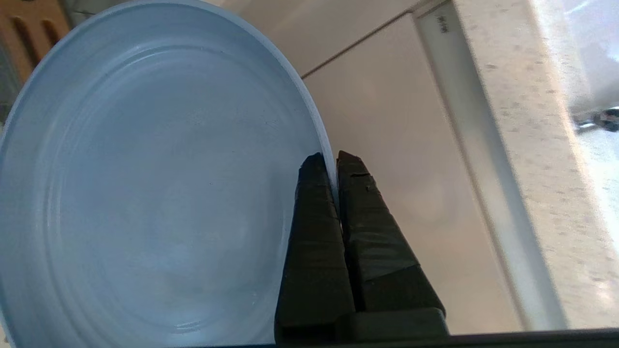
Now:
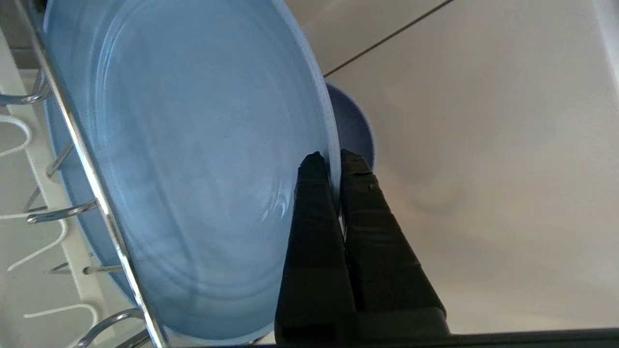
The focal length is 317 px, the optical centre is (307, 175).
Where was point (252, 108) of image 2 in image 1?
[145, 171]
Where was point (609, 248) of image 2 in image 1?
[459, 262]
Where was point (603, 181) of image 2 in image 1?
[450, 209]
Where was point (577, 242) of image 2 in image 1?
[440, 258]
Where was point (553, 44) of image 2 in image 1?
[406, 102]
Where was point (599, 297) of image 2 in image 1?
[458, 302]
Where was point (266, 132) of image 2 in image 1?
[157, 189]
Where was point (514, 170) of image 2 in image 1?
[393, 200]
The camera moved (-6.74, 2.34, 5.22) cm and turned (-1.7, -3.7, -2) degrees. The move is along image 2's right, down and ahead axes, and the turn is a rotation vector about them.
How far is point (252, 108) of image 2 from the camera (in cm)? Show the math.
Match in image 1: (145, 171)
Lens distortion: small
Without the rotation = (145, 171) rotated by (1.7, 3.7, 2) degrees = (170, 157)
Parallax in x = 170 - 252 = -82 px
Pixels from centre = 170 - 307 = -137 px
Depth = (focal length · move right - pixels from centre · move ahead) / parallax = (317 · (-6.74) - (-137) · 5.22) / (-82) = (-2136.58 - (-715.14)) / (-82) = -1421.44 / (-82) = 17.3 cm
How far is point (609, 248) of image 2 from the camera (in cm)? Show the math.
Match in image 1: (459, 262)
Lens distortion: small
Without the rotation = (459, 262) rotated by (1.7, 3.7, 2) degrees = (481, 260)
Parallax in x = 481 - 609 = -128 px
Pixels from centre = 481 - 307 = 174 px
Depth = (focal length · move right - pixels from centre · move ahead) / parallax = (317 · (-6.74) - 174 · 5.22) / (-128) = (-2136.58 - 908.28) / (-128) = -3044.86 / (-128) = 23.8 cm
